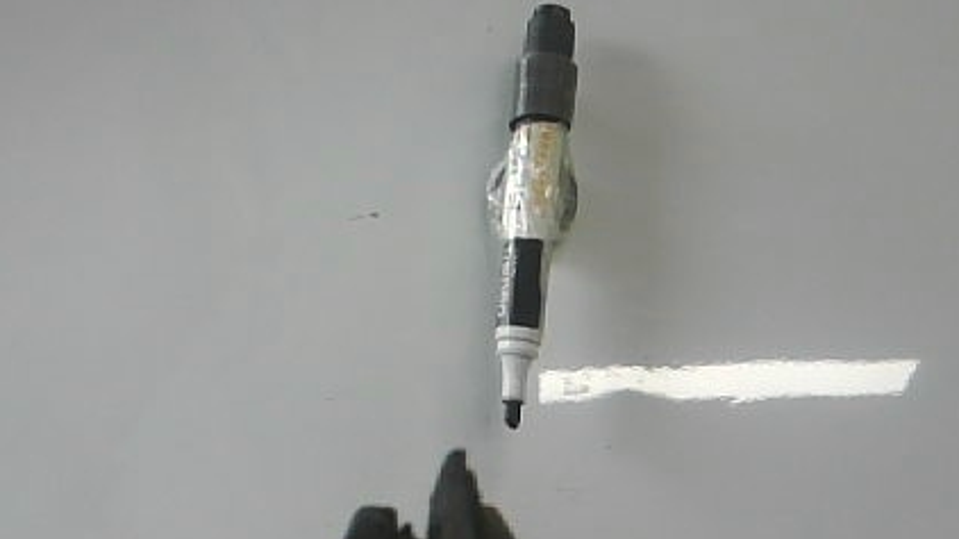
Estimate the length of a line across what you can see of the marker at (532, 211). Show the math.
Physical span ≈ 11.7 cm
Endpoints: (532, 10), (532, 367)
Apparent span = 367 - 10 = 357 px
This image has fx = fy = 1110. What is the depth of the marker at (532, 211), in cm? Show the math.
Depth = focal length * physical span / apparent span = 1110 * 11.7 / 357 = 36.4 cm
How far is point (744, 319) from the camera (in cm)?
36.5
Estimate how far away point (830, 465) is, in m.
0.359
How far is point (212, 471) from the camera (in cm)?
36.3
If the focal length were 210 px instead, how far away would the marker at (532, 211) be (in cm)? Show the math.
Depth = focal length * physical span / apparent span = 210 * 11.7 / 357 = 6.9 cm
